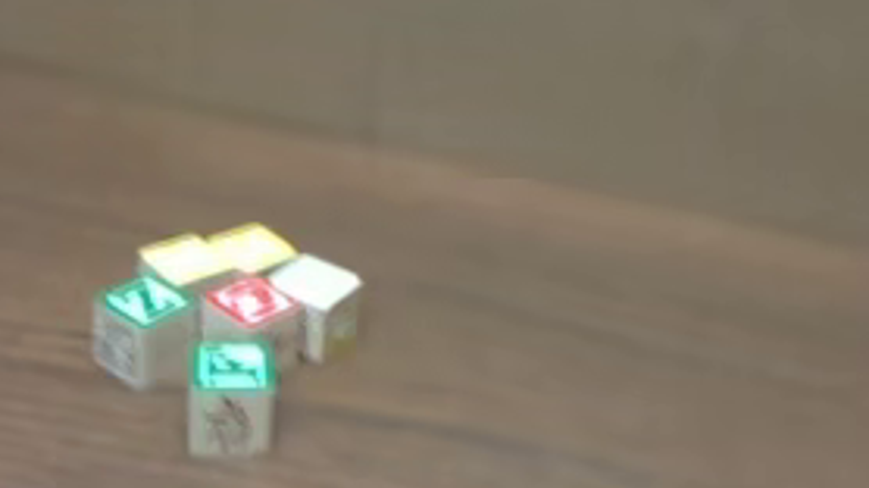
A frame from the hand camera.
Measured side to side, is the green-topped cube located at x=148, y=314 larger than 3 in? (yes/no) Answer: No
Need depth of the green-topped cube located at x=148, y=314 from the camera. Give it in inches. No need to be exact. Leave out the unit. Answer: 16
